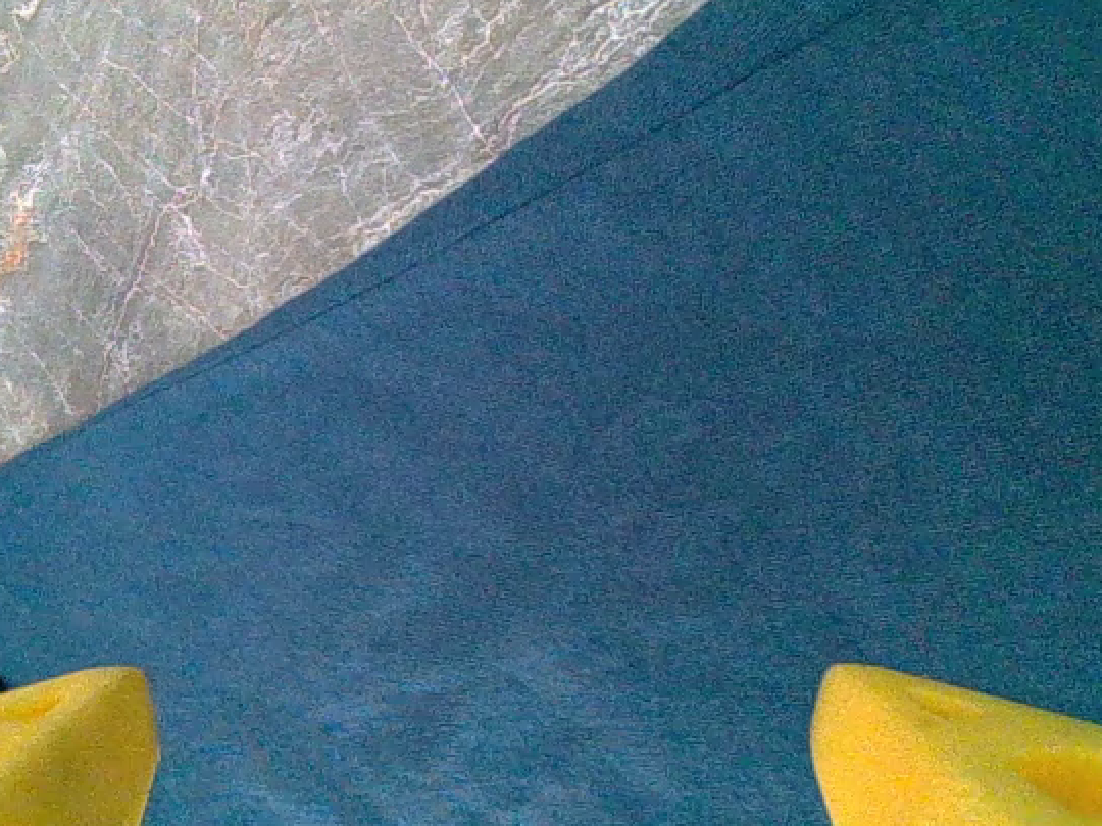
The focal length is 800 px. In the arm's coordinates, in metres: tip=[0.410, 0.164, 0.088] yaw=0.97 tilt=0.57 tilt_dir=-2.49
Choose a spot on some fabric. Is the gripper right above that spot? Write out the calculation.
Fabric: pixel (486, 561)
Where the gripper would land: (666, 510)
Error right in the picture ≈ -0.037 m
Error up in the picture ≈ -0.020 m
Picture right, in the arm's axes = (cos(yaw), sin(yaw)) = (cos(0.97), sin(0.97)) = (0.565, 0.825)
Picture up, in the arm's axes = (-sin(yaw), cos(yaw)) = (-0.825, 0.565)
Move = error right × picture right + error up × picture up = -0.037 × (0.565, 0.825) + (-0.020) × (-0.825, 0.565) = (-0.004, -0.042) m
New position = tip + move = (0.410, 0.164) + (-0.004, -0.042) = (0.406, 0.122) m
Length of the move = √((-0.004)² + (-0.042)²) = 0.042 m
Lined up (within 0.02 m)? 0.042 ≥ 0.02, so no
